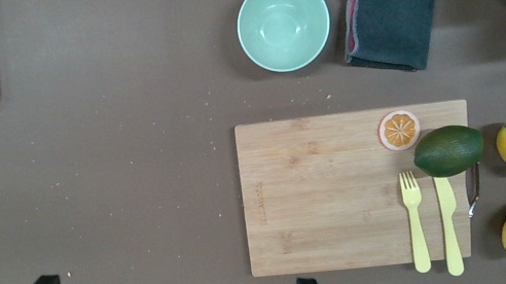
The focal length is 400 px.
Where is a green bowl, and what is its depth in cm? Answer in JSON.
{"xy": [284, 14], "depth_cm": 55.2}
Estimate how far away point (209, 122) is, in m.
0.600
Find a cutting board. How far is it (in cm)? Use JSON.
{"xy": [325, 210], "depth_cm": 59.4}
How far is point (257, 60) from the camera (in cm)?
54.2
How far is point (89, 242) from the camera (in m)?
0.646
